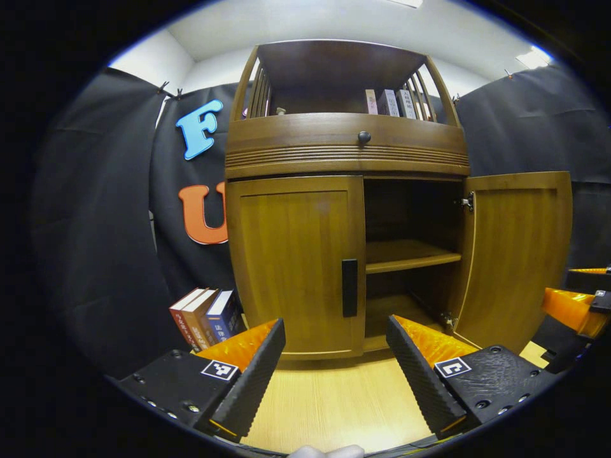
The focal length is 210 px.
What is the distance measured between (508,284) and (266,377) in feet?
1.455

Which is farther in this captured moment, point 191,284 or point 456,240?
point 191,284

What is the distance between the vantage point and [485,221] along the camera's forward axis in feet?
1.002

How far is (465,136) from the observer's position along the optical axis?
850 mm

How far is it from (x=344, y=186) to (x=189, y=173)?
2.559 feet

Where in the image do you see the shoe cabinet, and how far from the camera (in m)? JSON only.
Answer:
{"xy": [348, 142], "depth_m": 0.355}

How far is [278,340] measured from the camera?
0.129 metres

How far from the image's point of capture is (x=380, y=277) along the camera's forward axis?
77.6 cm

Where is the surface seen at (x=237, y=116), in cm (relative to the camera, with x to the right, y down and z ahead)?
(-16.4, -28.3, 37.7)

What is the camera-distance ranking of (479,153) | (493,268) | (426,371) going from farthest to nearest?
(479,153) → (493,268) → (426,371)

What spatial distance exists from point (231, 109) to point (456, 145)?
20.70 inches

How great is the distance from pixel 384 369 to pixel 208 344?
1.621ft

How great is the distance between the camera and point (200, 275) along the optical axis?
2.792 ft

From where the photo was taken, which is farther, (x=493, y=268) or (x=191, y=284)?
(x=191, y=284)

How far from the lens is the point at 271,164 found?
1.187 feet

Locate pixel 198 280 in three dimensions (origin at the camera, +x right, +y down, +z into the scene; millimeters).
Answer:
(-518, 268, 852)

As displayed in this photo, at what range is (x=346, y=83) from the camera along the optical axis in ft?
1.982

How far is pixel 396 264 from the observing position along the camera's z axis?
39.6cm
